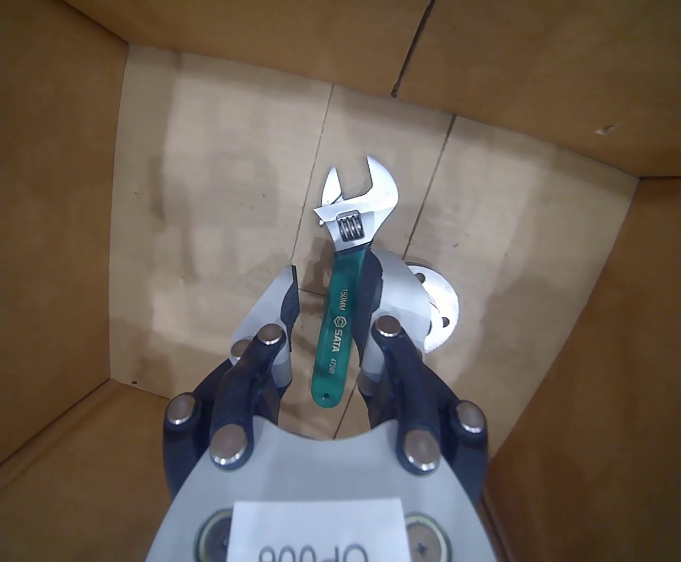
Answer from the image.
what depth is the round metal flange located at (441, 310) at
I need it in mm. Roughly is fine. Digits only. 142
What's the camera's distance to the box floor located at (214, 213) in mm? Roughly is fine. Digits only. 148
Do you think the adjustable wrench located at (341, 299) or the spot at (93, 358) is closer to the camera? adjustable wrench located at (341, 299)
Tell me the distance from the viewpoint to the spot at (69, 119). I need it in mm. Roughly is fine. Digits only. 118
